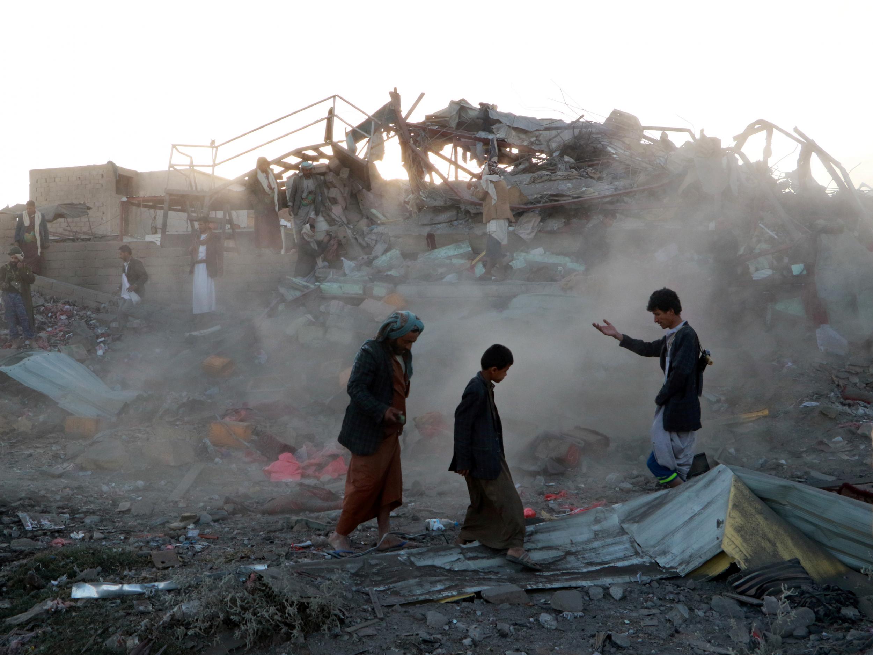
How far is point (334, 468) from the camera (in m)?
6.398
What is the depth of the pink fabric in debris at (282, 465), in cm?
633.6
